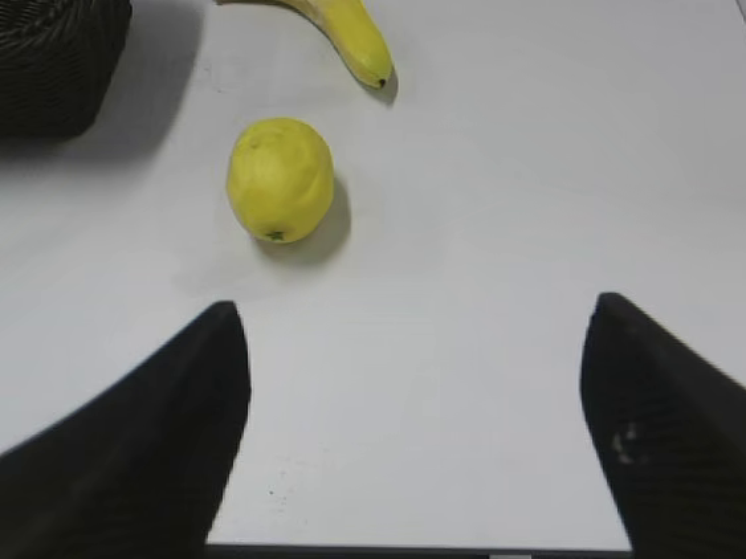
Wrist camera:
what depth is the lemon at
I need it in mm. Digits only. -> 360
Do you know how wide the lemon is, in mm? Digits only. -> 60
What's the range from the camera to the banana, in mm? Digits only. -> 496
How long would a straight line from the banana at (318, 9) to the lemon at (278, 179) be, in mm? Digits only. -> 193
